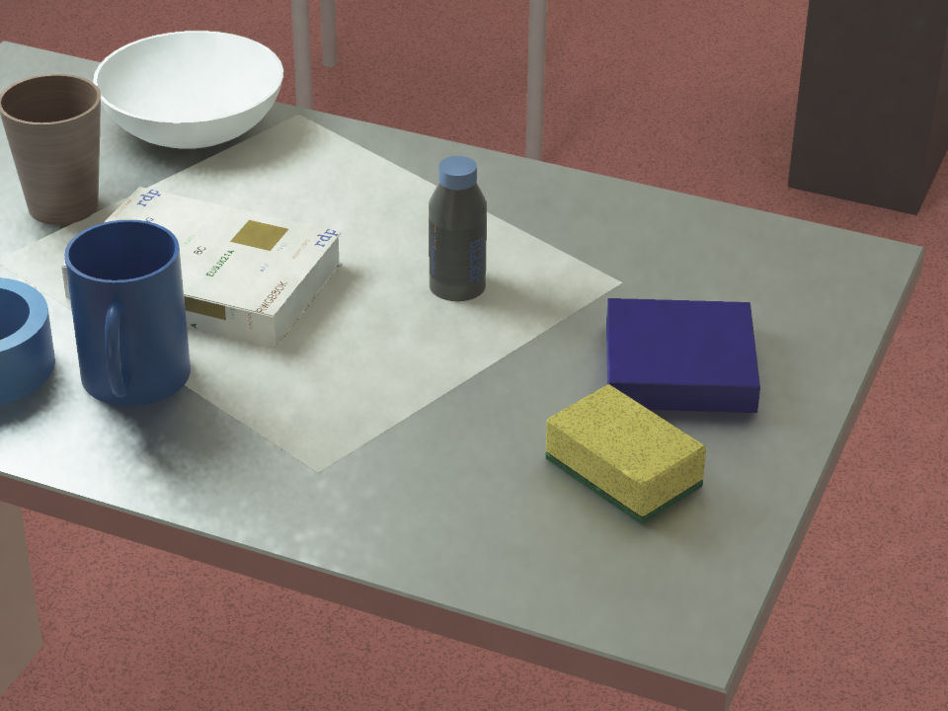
Going straight from the surface at x=139, y=247 to the surface at x=494, y=597 covers 0.40 metres.
In this image, the depth of the cup at pixel x=55, y=147 is roughly 1.69 metres.
The distance between the lens and the bowl at pixel x=189, y=87 is 1.92 metres.
Looking at the surface at x=26, y=201 and the surface at x=494, y=597, the one further back is the surface at x=26, y=201.
Between the surface at x=262, y=30 and the sponge at pixel x=625, y=453, the lens is nearest to the sponge at pixel x=625, y=453.
As the crow flies, the bowl at pixel x=189, y=87 to the book at pixel x=239, y=265 is 0.34 metres.
Between the sponge at pixel x=625, y=453 and the cup at pixel x=55, y=147, the distance is 0.57 metres.
By my estimate, the surface at x=582, y=234 is 1.74 metres from the camera.
